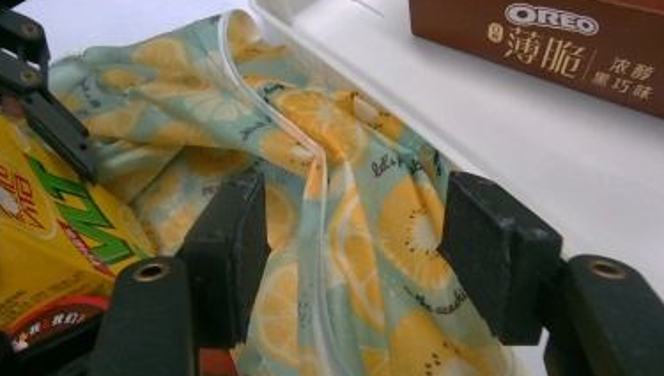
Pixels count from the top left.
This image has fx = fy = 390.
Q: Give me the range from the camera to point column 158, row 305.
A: 0.062 meters, roughly.
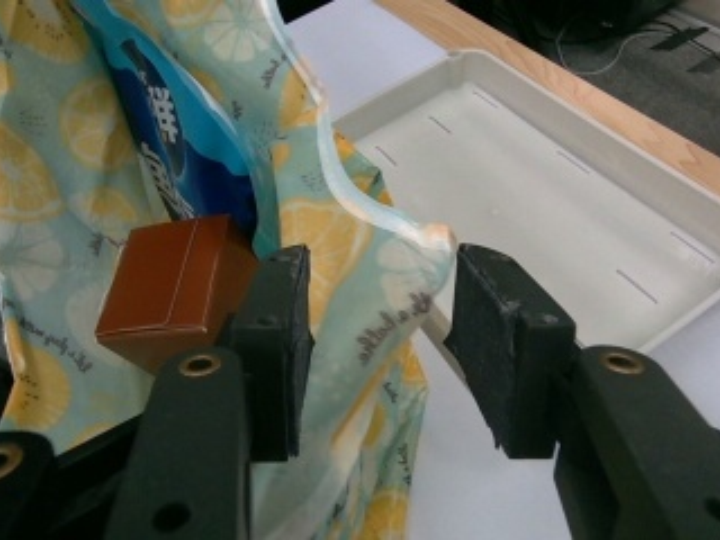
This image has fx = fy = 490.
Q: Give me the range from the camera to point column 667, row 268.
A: 0.356 meters, roughly.
